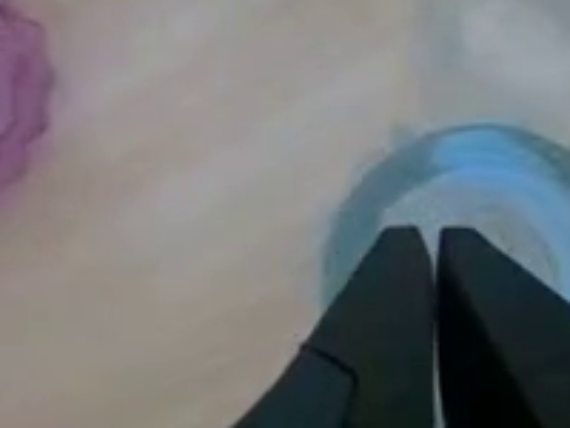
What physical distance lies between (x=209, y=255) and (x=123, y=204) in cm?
2.5

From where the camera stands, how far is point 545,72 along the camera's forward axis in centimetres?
22.2

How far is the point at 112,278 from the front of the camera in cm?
23.2

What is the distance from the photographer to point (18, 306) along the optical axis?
23.4 centimetres

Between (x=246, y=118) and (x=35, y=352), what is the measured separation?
3.03 inches

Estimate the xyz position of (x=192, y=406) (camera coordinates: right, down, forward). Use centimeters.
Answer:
(-2.2, 4.6, 22.8)

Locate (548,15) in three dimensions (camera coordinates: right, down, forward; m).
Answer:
(0.066, -0.049, 0.223)

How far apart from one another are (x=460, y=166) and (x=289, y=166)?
0.137ft

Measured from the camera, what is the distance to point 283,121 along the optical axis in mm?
229

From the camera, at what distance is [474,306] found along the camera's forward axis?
8.4cm

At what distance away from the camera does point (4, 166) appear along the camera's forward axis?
224 millimetres

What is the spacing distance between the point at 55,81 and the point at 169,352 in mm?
74

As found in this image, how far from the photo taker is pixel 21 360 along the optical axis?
0.233 m

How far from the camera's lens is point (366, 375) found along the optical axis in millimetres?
71

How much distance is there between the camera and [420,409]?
66 millimetres

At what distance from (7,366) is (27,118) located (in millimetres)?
61

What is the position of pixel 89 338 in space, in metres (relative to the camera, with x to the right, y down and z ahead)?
(-0.047, 0.030, 0.232)

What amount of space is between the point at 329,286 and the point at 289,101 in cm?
4.7
